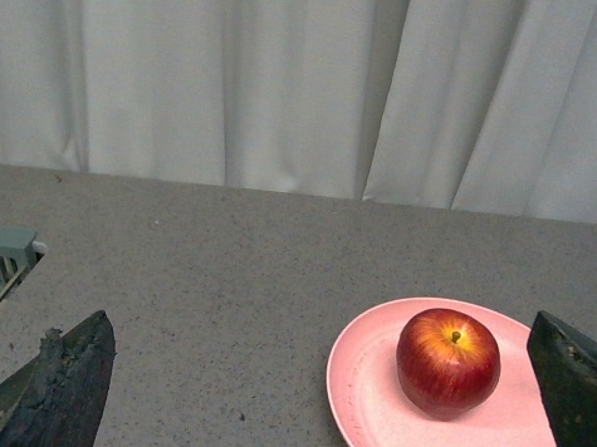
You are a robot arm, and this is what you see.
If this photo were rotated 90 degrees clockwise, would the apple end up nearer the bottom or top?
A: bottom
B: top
A
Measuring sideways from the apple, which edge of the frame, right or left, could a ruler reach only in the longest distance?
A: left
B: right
A
